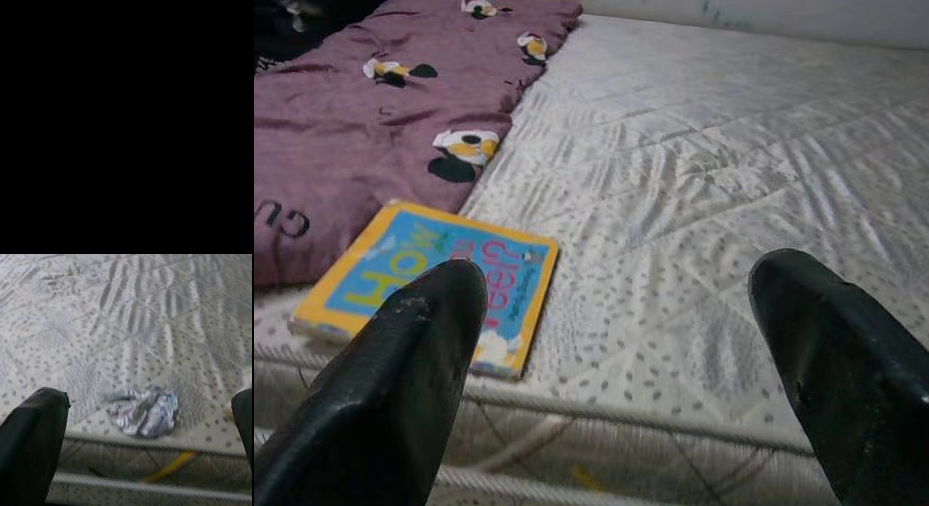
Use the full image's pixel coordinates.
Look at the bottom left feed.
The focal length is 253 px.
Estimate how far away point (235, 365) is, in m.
0.433
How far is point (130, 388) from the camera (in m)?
0.370
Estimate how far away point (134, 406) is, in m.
0.334
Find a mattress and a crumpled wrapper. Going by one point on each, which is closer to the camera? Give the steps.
Mattress: pixel (139, 316), depth ≈ 51.0 cm
Crumpled wrapper: pixel (141, 412), depth ≈ 32.9 cm
Comparison: 32.9 < 51.0
Answer: crumpled wrapper
